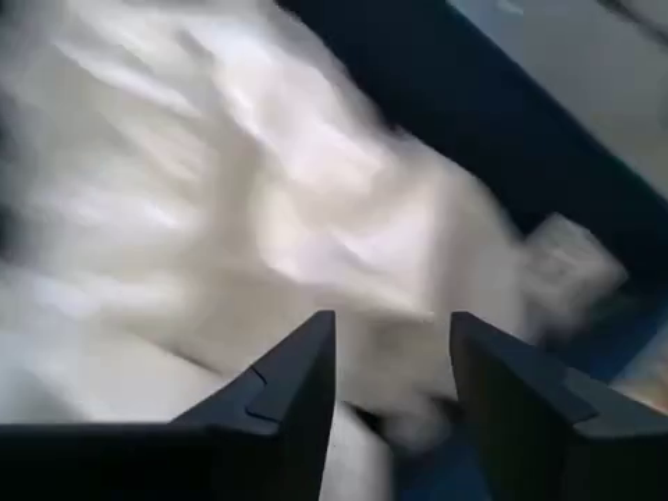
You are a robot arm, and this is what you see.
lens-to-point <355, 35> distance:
0.274 m.
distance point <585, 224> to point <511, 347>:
0.170 m.
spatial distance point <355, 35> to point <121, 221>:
0.173 m.
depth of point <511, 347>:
0.082 m.
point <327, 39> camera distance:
0.292 m.
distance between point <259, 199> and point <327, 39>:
0.132 m.
